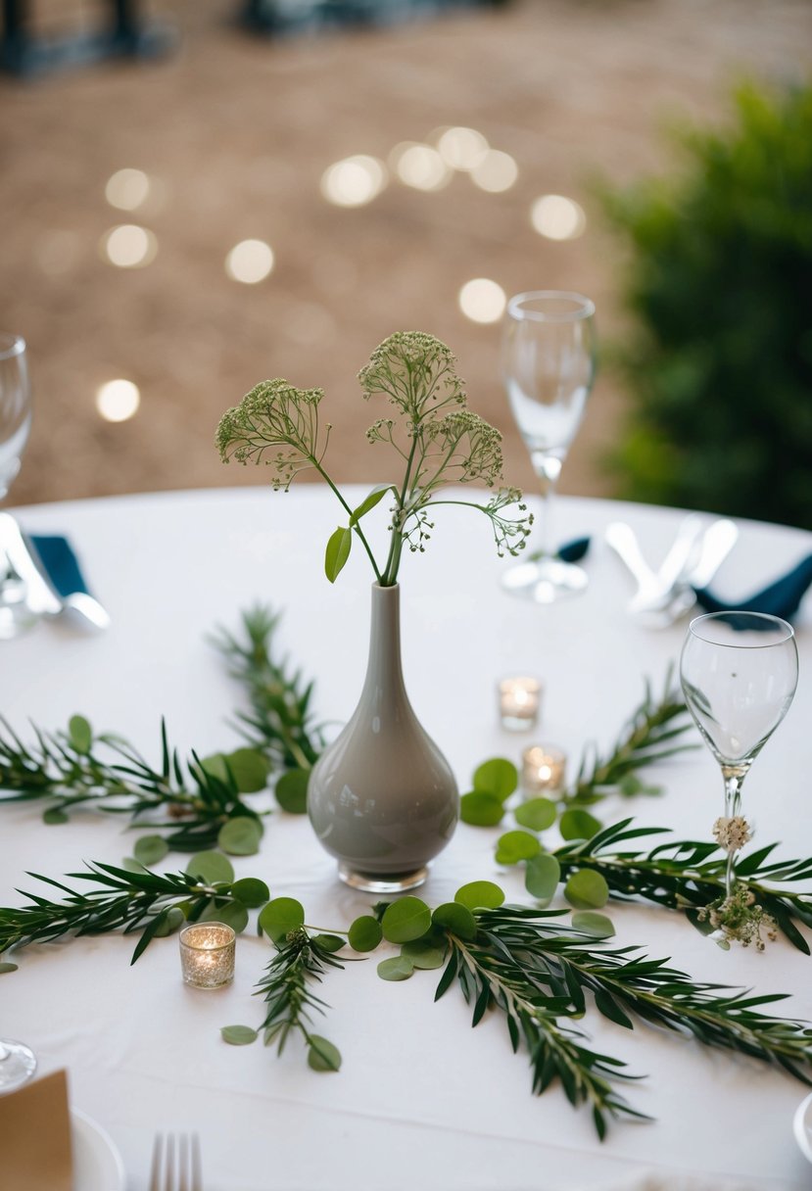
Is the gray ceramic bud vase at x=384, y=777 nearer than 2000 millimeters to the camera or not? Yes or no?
Yes

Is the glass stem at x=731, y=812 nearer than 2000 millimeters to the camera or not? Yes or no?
Yes

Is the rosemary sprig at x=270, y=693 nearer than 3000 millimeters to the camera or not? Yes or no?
Yes

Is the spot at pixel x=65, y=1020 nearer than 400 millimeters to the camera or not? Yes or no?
No

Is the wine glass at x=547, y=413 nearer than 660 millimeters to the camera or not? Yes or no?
No

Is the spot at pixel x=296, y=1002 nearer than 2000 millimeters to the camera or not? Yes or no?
Yes

